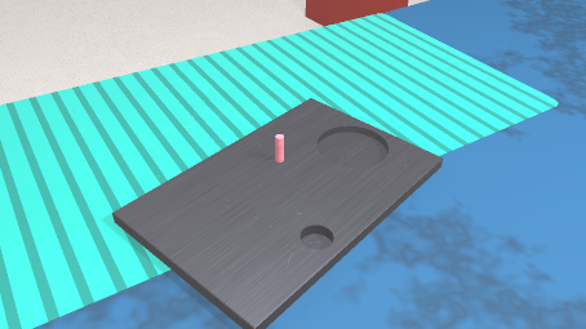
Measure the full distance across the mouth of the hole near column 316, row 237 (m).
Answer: 0.019
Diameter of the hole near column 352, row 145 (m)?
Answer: 0.050
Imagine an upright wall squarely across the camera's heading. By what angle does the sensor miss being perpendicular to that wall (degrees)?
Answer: 52
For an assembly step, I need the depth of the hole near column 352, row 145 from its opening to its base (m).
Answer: 0.005
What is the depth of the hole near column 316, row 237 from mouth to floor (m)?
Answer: 0.007
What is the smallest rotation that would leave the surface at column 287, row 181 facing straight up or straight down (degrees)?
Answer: 0
